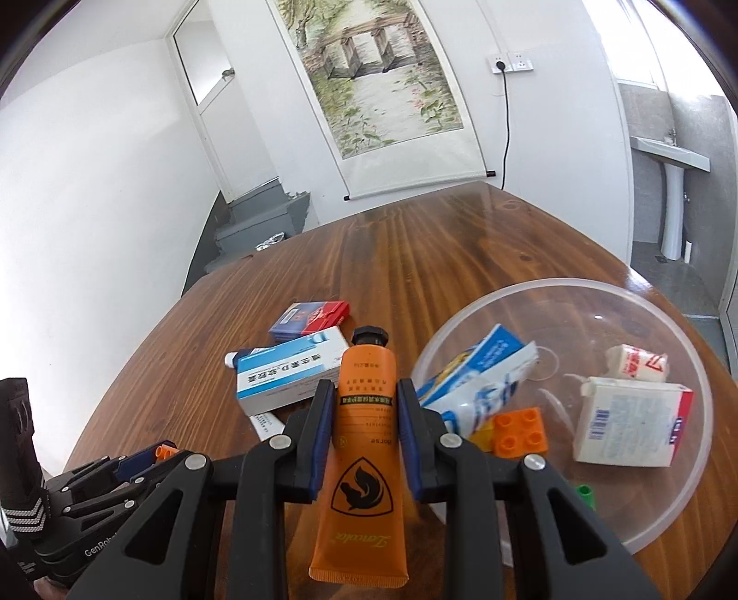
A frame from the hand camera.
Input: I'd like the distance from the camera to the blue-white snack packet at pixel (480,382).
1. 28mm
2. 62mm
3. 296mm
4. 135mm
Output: 4
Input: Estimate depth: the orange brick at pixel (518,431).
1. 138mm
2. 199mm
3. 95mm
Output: 1
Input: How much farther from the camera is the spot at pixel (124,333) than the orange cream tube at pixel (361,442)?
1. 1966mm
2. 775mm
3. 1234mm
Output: 3
